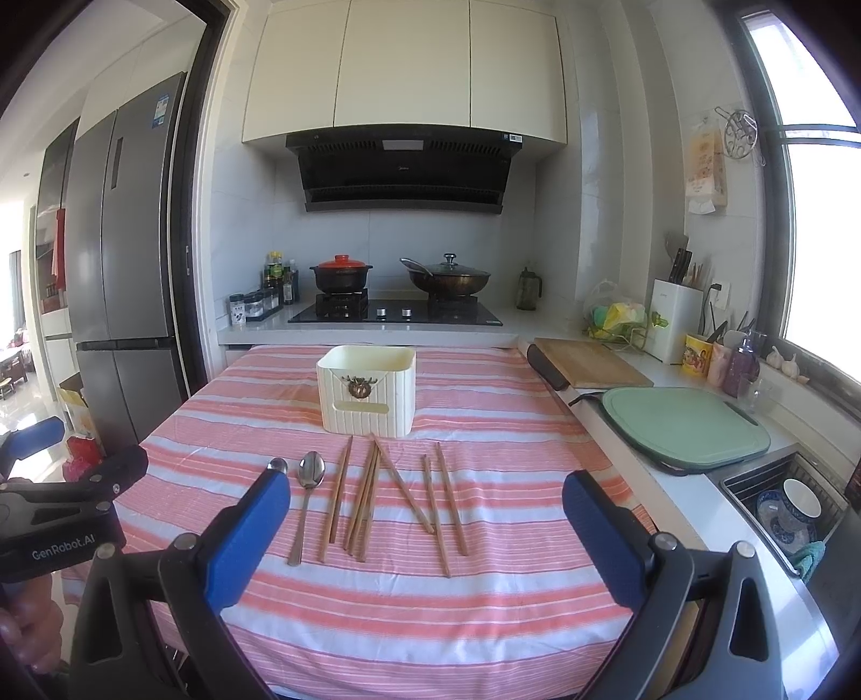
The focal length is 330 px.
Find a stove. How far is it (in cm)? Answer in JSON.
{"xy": [354, 307], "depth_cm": 122.8}
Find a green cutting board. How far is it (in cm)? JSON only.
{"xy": [689, 428], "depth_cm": 44.5}
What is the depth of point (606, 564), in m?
0.071
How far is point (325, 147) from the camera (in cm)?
101.9
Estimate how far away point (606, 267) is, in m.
1.022
